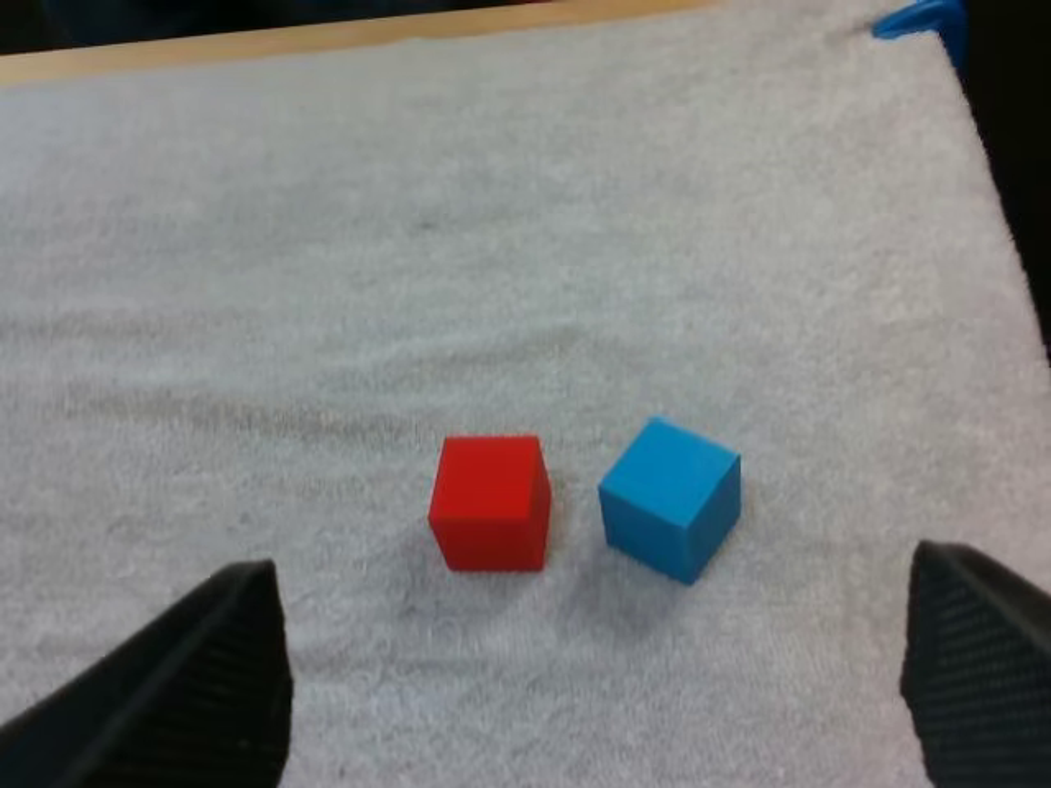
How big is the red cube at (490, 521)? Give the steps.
Real size ≈ 5.4 cm
Opposite edges: (490, 437), (490, 572)
Apparent size = 572 − 437 = 135 px
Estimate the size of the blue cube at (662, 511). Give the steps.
Real size ≈ 5.6 cm
Opposite edges: (636, 559), (703, 439)
Apparent size = √((703 − 636)² + (559 − 439)²) = 137 px
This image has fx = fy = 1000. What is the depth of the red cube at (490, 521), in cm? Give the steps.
Distance from the camera = focal length × real size ÷ apparent size = 1000 × 5.4 ÷ 135 = 40.0 cm
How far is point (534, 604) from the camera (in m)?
0.390
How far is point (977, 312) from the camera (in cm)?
45.5
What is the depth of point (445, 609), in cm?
39.4
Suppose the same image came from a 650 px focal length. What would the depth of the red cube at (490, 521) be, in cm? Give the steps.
Distance from the camera = focal length × real size ÷ apparent size = 650 × 5.4 ÷ 135 = 26.0 cm
